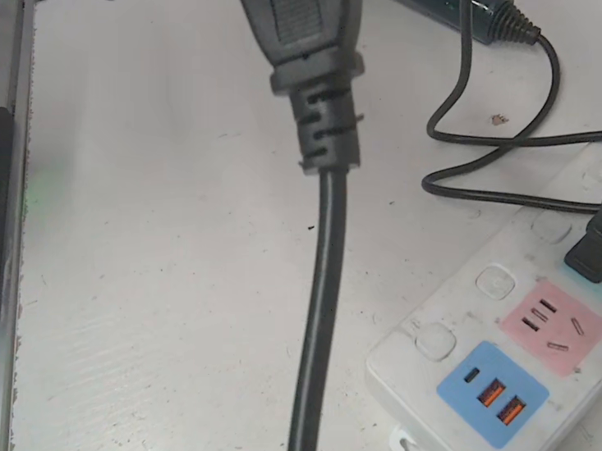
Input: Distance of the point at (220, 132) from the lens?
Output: Depth: 39.3 cm.
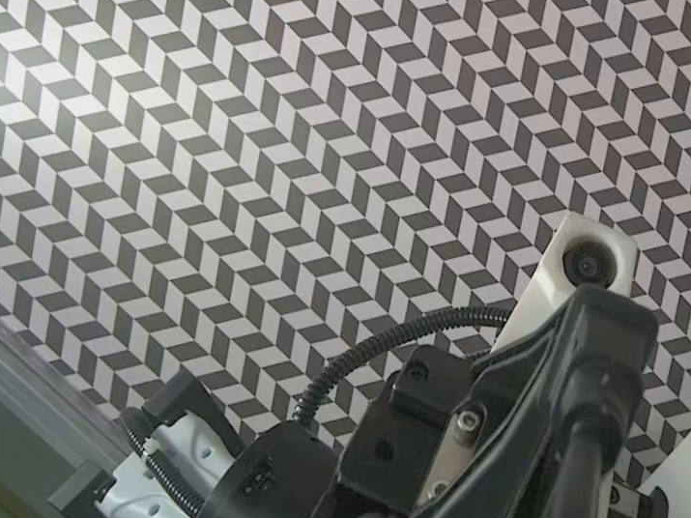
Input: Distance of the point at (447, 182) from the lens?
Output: Depth: 63.1 cm.
